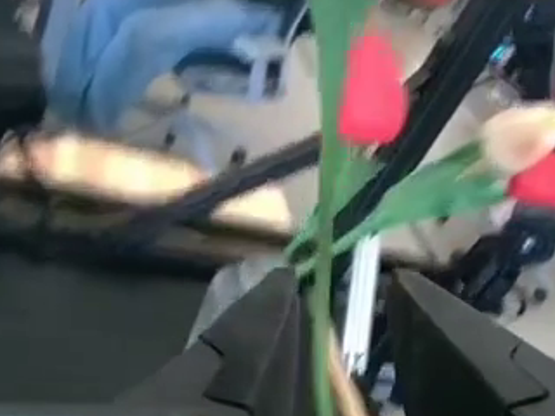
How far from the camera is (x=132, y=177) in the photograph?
621mm

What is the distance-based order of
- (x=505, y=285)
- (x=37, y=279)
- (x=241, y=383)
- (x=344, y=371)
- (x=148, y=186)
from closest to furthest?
(x=241, y=383) < (x=37, y=279) < (x=344, y=371) < (x=148, y=186) < (x=505, y=285)

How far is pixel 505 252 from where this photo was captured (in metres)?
0.67

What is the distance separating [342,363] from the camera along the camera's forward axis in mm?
537

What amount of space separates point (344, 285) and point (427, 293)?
532mm

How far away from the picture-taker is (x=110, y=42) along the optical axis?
1.66 m

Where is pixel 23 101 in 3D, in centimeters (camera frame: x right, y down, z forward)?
(-19.0, -8.0, 42.7)

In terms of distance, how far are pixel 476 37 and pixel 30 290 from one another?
412mm

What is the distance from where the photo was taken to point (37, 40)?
1.418ft

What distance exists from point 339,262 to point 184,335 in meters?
0.20

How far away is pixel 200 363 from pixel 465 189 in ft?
0.93

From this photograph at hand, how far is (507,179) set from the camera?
1.031 ft

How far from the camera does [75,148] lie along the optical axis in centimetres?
62.0

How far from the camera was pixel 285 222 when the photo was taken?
669 mm

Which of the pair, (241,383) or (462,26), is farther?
(462,26)

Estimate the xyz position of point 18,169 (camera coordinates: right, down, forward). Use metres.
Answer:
(-0.241, -0.036, 0.530)

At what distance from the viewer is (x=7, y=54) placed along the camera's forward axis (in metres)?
0.41

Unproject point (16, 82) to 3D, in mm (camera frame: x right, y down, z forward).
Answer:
(-192, -93, 418)

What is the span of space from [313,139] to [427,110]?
4.12 inches

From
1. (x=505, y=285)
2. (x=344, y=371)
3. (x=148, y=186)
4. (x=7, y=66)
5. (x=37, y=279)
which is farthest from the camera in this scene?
(x=505, y=285)

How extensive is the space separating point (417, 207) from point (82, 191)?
0.34m

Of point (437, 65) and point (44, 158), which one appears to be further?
point (44, 158)

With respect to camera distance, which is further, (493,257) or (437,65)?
(493,257)
